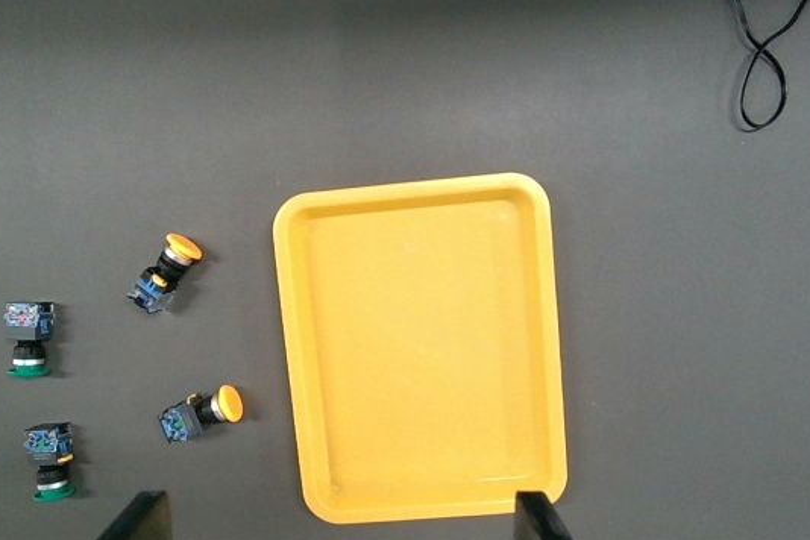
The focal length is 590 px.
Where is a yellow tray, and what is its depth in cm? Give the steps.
Location: (417, 284)
Opposite edges: (408, 184), (439, 516)
Size in pixels = sqrt((439 - 408)^2 + (516 - 184)^2) = 333 px
Real size: about 33.2 cm
Depth = focal length * real size / size in pixels = 590 * 33.2 / 333 = 58.8 cm
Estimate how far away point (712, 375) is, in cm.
58.6
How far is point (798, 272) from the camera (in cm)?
56.9
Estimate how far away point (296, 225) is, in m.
0.580
